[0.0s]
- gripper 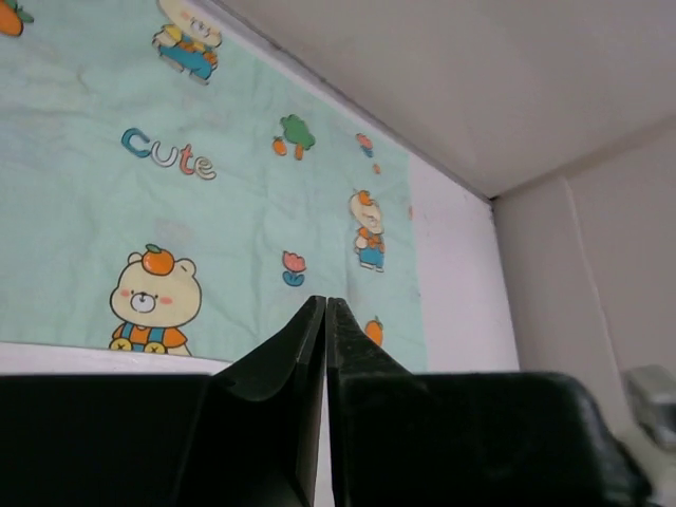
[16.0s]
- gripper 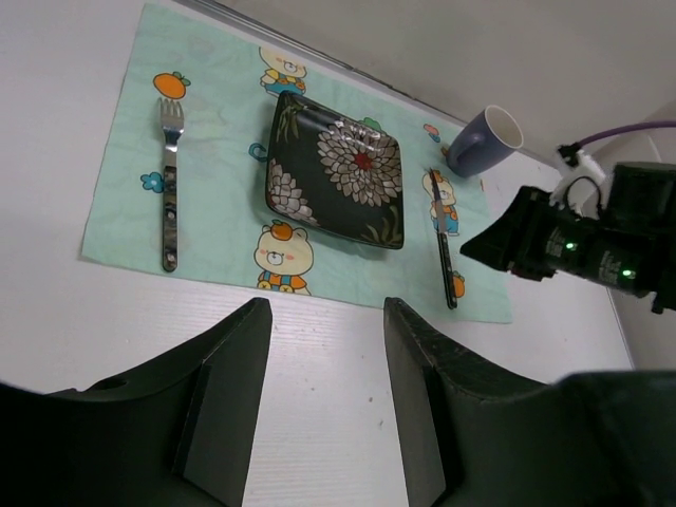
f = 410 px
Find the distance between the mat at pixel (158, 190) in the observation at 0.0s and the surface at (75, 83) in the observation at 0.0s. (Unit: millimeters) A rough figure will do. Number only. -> 103
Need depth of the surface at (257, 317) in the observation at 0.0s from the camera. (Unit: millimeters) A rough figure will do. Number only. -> 389
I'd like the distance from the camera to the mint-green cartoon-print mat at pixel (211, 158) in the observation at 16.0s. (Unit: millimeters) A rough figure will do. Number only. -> 468
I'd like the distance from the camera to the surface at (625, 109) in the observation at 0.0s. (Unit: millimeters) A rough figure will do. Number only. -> 687
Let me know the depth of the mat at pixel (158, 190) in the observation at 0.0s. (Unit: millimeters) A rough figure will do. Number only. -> 355
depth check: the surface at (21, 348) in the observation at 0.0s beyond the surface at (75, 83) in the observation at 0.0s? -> no
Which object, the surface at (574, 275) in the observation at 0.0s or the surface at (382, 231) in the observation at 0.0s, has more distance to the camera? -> surface at (574, 275) in the observation at 0.0s
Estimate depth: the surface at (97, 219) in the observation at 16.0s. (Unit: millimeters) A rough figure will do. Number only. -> 382
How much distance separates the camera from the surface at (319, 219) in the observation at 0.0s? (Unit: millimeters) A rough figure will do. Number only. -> 488
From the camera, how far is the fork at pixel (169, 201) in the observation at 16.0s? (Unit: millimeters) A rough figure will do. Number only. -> 416
